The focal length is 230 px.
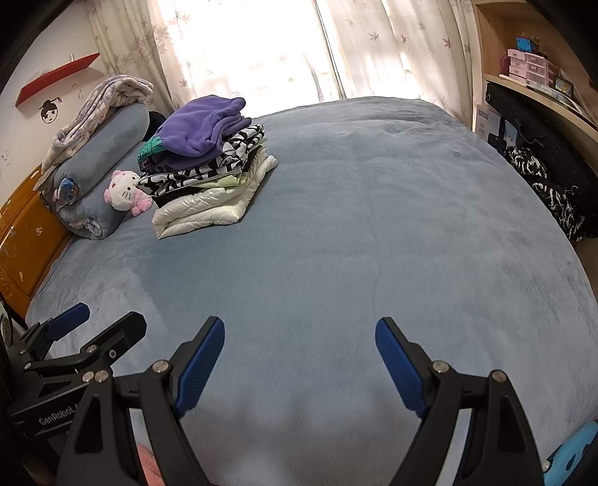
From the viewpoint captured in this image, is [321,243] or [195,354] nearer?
[195,354]

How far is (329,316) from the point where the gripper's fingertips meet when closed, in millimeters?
192

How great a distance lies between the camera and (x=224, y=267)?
16.54 inches

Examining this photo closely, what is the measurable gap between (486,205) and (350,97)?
105.5 centimetres

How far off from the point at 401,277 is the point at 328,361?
163mm

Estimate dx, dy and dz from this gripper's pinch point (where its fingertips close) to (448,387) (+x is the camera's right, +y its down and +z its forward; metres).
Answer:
(0.054, 0.012, -0.068)

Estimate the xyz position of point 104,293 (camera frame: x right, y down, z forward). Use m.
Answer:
(-0.532, 0.100, 0.451)

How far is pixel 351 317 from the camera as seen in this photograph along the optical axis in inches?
11.83

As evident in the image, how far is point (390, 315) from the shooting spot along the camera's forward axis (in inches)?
11.31

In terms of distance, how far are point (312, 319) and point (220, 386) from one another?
0.164 meters

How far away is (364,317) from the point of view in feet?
0.969

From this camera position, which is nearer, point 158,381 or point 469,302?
point 158,381

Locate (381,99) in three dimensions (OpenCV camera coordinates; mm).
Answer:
(418, -801, 913)

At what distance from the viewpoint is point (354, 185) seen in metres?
0.493

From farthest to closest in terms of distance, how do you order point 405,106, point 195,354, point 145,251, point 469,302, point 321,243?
1. point 405,106
2. point 145,251
3. point 321,243
4. point 469,302
5. point 195,354

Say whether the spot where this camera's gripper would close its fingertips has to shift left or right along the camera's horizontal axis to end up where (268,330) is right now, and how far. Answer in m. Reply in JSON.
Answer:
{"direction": "left", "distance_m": 0.046}

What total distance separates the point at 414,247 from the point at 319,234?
0.173 meters

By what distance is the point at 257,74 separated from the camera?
101.2 centimetres

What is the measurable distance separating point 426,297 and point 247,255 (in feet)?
1.041

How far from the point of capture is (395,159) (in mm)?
536

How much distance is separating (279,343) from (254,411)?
102 millimetres

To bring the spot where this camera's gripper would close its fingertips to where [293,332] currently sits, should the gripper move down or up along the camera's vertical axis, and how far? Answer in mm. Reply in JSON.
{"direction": "down", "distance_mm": 68}

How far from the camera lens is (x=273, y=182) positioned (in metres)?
0.576

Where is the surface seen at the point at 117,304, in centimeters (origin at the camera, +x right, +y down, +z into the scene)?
(-43.7, 11.6, 41.3)

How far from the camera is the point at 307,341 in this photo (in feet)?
0.962

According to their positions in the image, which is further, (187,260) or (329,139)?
(329,139)

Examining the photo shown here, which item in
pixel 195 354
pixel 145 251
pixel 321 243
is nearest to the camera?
pixel 195 354
